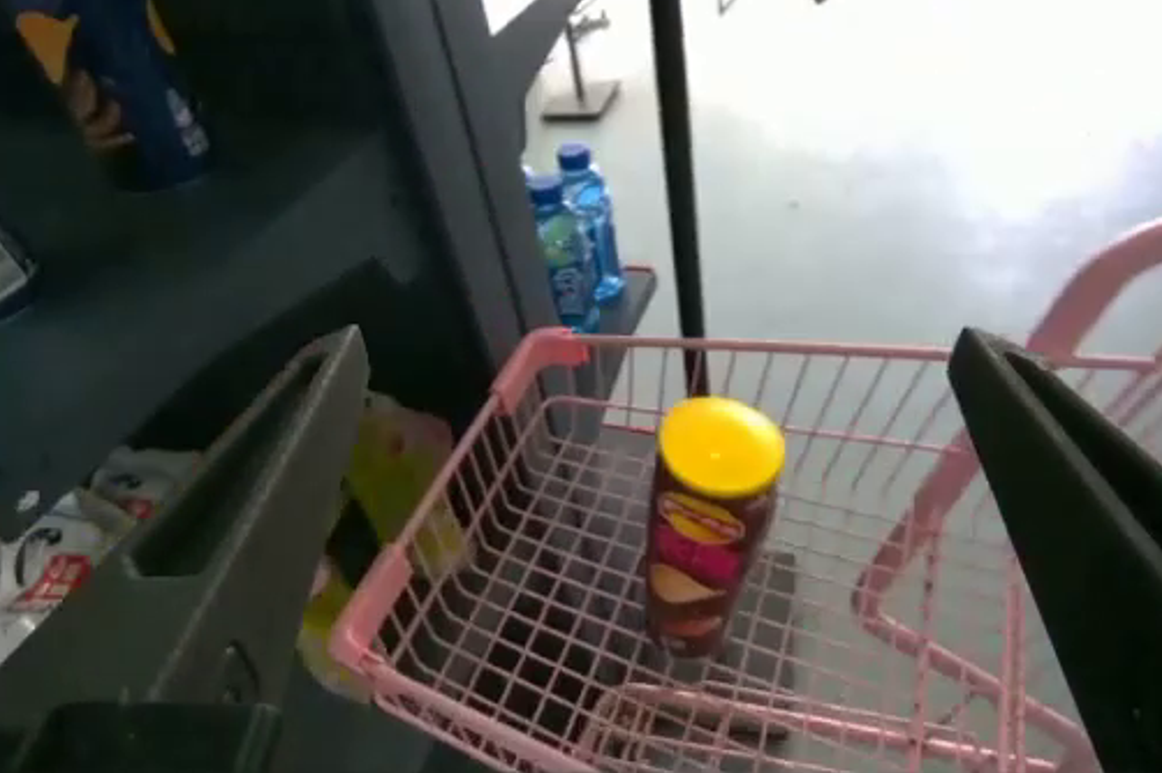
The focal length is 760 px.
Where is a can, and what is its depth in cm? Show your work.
Location: (82, 8)
Edges: (59, 86), (160, 22)
Apparent size = √((160 − 59)² + (86 − 22)²) = 120 px
Real size ≈ 6.8 cm
Depth = focal length × real size ÷ apparent size = 760 × 6.8 ÷ 120 = 43.1 cm
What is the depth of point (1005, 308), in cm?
156.2
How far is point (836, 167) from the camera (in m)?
1.97
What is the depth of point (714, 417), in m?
0.39
